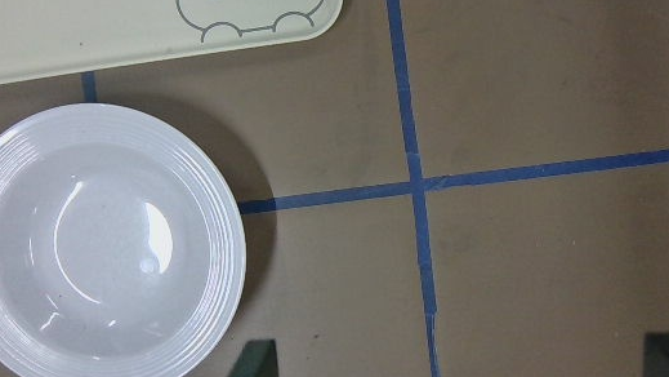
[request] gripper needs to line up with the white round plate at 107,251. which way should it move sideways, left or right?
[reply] Left.
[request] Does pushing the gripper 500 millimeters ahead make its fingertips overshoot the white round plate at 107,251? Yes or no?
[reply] Yes.
